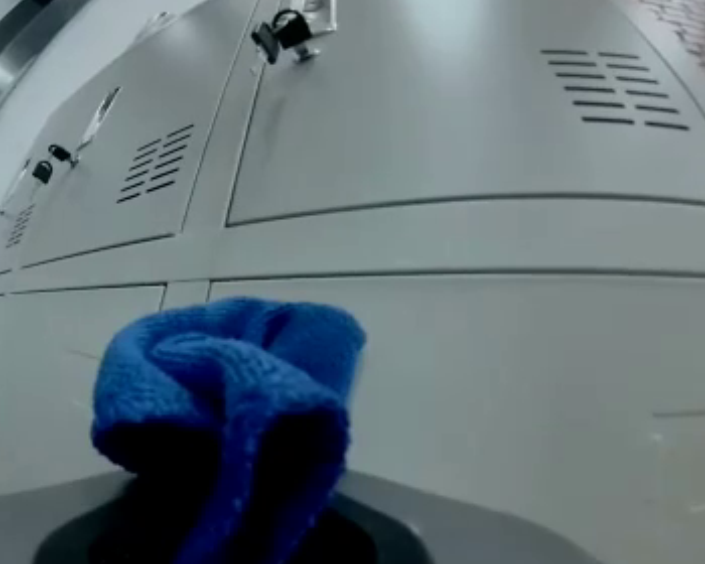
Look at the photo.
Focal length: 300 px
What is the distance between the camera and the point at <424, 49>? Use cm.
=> 16.5 cm
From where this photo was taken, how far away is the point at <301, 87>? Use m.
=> 0.176 m
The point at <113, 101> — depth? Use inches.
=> 11.0 in
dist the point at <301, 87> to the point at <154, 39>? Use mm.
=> 402 mm
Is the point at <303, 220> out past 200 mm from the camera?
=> no
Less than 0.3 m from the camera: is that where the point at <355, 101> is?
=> yes
